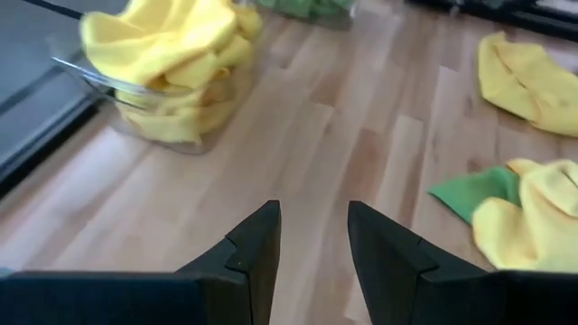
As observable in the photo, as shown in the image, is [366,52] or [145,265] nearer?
[145,265]

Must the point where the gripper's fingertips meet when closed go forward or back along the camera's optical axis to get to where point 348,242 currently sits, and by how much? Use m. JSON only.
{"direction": "forward", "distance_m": 0.196}

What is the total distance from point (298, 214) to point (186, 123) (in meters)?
0.15

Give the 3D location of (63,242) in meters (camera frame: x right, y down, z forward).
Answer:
(-0.223, 0.076, 0.284)

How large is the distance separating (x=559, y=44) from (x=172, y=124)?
2.314ft

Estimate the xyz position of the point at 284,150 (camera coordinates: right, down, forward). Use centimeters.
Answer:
(-0.9, -1.8, 36.7)

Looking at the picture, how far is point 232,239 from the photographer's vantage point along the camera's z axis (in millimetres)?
73

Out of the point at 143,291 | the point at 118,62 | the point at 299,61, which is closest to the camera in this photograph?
the point at 143,291

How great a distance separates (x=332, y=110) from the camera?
0.41 m

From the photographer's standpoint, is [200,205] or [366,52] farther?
[366,52]

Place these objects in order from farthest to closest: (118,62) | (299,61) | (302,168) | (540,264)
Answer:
1. (299,61)
2. (302,168)
3. (118,62)
4. (540,264)

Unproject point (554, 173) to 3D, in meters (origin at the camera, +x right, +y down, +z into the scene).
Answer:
(0.265, 0.009, 0.291)

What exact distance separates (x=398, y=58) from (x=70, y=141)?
49.4 cm

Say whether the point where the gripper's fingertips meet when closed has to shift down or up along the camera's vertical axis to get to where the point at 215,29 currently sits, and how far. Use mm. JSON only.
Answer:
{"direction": "up", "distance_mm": 150}

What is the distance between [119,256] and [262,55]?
347 mm

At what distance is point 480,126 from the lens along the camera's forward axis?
1.357 ft

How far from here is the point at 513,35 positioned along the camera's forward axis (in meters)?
0.56

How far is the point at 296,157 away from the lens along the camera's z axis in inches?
14.25

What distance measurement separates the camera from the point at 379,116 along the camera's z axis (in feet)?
1.35

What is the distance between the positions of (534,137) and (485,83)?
0.11 m

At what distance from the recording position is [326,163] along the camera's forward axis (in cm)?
36.0

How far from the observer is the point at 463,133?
15.93 inches

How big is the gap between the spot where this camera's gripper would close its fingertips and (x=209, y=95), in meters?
0.23

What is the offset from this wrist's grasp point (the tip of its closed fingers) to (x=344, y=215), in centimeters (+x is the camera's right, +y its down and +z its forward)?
(4.9, 3.6, 21.3)

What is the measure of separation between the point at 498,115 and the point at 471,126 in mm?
58

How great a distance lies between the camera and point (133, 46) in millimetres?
293
